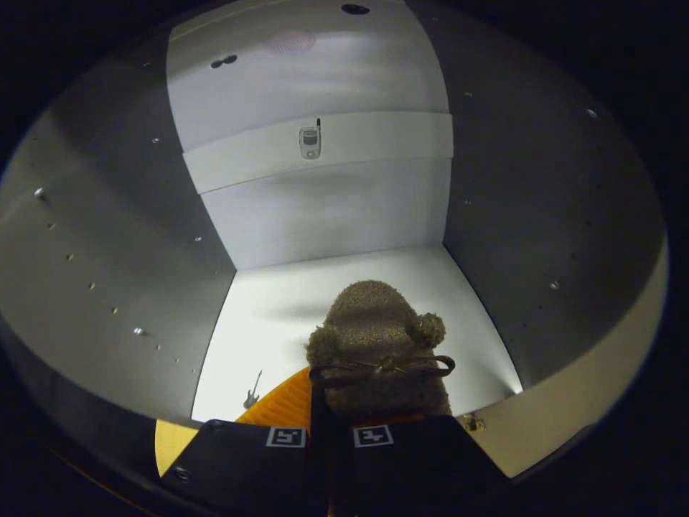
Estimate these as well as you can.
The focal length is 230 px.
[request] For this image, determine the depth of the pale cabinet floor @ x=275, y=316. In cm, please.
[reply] 26.3
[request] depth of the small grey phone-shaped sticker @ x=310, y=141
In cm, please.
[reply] 24.0
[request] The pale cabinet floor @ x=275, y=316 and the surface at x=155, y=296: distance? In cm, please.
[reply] 14.2
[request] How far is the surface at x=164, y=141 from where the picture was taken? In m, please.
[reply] 0.180
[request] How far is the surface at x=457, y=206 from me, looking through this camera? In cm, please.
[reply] 28.4
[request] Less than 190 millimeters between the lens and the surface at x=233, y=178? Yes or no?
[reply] No.
